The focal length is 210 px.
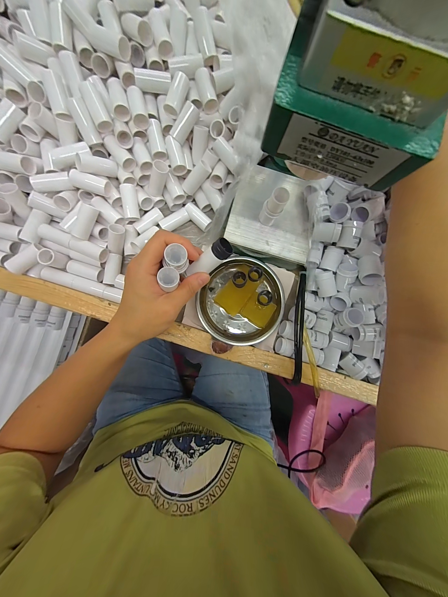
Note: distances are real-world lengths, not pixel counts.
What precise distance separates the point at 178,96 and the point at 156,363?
0.460m

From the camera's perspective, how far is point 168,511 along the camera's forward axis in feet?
0.675

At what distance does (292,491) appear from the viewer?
186mm

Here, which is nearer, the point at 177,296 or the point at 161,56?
the point at 177,296

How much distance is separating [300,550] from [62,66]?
1.821ft

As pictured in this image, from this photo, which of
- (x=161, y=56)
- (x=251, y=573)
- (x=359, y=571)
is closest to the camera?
(x=359, y=571)

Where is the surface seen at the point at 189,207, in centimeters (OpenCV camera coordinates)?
(-5.3, -13.9, 32.0)

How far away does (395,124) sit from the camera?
0.367 ft

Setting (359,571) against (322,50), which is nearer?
(322,50)

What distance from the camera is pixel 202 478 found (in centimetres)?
23.1

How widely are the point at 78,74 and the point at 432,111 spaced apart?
385mm

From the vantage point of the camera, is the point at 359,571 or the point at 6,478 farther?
the point at 6,478

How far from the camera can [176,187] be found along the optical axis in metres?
0.299

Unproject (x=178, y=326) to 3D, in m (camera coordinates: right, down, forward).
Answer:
(-0.065, 0.041, 0.302)

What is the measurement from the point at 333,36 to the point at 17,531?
395 millimetres

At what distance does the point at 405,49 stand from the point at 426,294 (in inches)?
6.69

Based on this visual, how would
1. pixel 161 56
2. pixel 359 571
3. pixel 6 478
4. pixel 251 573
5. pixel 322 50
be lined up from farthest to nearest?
pixel 161 56, pixel 6 478, pixel 251 573, pixel 359 571, pixel 322 50

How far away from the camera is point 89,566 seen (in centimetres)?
15.6

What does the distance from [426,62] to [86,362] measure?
0.324 m

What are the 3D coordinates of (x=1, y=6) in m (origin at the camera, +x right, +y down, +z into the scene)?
(-0.271, -0.356, 0.254)

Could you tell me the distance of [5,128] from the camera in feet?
0.827

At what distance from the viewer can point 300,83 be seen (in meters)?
0.109

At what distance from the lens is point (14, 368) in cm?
41.5
